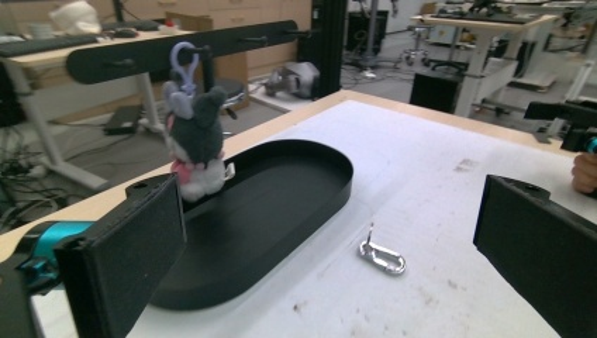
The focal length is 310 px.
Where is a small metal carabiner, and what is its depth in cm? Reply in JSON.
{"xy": [386, 258], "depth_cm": 30.3}
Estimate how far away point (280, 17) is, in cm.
307.4
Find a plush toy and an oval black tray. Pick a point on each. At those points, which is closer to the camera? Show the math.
Plush toy: pixel (193, 127), depth ≈ 28.3 cm
Oval black tray: pixel (251, 221), depth ≈ 34.9 cm
Comparison: 28.3 < 34.9
Closer: plush toy
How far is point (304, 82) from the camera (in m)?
2.30
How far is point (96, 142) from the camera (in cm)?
188.6
